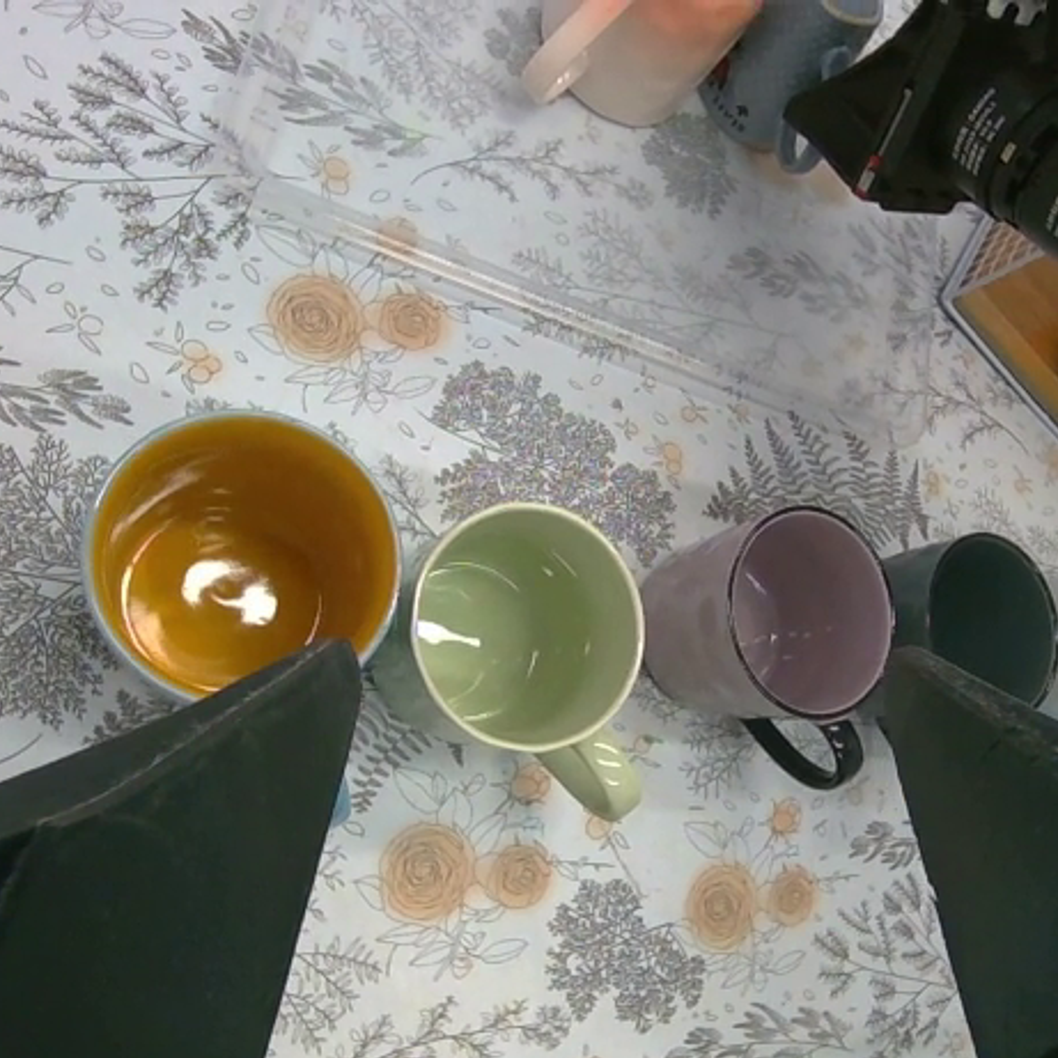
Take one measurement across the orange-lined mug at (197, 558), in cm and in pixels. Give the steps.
Physical size ≈ 8.1 cm
Opposite edges: (89, 586), (387, 510)
Apparent size = √((387 - 89)² + (586 - 510)²) = 308 px
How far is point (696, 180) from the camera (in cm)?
49.2
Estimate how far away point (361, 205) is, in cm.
40.0
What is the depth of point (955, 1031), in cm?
48.7
